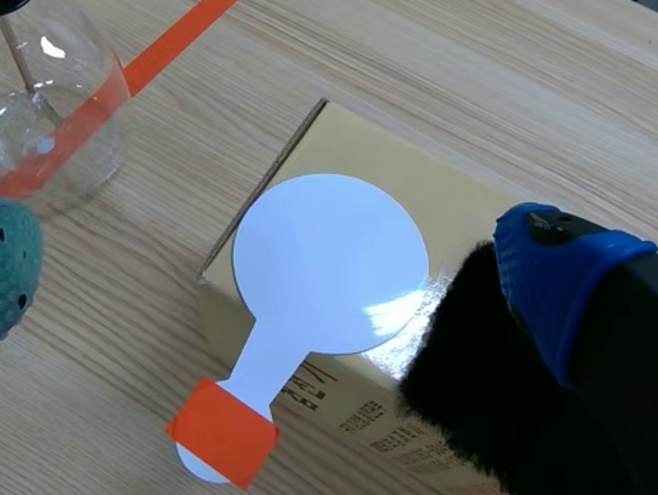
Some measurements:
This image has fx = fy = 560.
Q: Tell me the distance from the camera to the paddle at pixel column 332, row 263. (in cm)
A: 20.4
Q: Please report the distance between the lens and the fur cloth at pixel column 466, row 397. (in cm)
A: 18.4
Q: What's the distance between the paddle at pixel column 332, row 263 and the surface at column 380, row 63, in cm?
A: 23.1
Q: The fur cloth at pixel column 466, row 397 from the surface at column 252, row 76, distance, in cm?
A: 26.2
